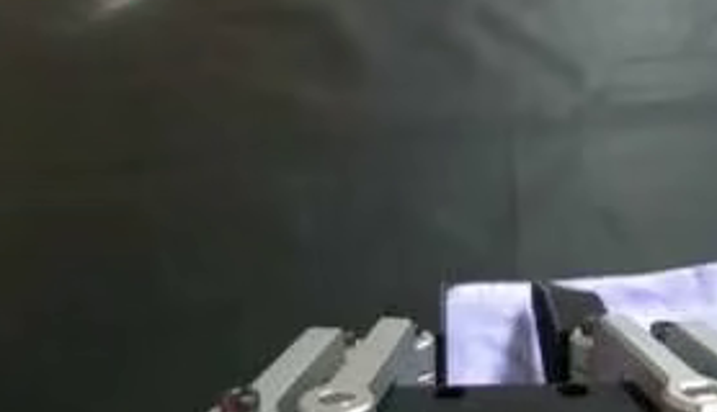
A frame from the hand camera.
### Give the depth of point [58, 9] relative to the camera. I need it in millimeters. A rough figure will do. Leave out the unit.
471

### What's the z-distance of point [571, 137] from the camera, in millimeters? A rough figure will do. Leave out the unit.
311

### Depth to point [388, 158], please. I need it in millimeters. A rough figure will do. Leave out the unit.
318

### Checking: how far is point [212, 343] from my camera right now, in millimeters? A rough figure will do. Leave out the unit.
259

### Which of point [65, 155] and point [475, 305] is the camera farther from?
point [65, 155]

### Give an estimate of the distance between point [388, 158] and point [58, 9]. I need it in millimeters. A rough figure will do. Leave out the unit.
248

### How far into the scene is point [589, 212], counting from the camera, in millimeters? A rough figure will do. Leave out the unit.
277

